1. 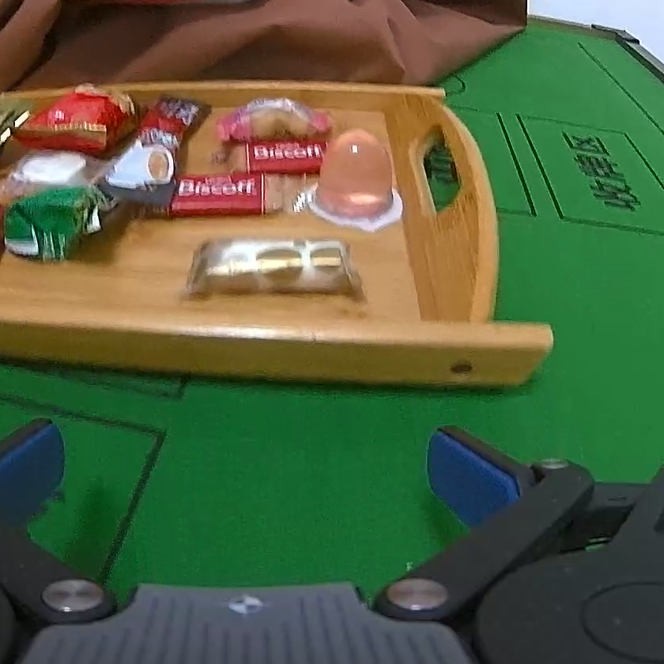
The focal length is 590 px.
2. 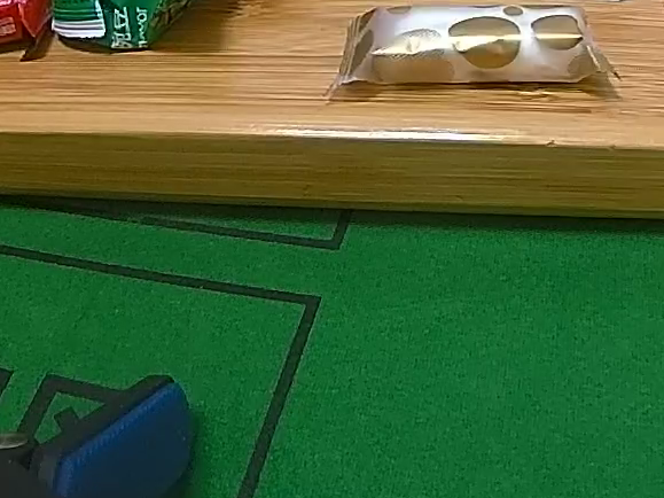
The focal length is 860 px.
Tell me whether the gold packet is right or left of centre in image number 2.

right

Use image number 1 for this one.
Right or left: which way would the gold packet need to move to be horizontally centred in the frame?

right

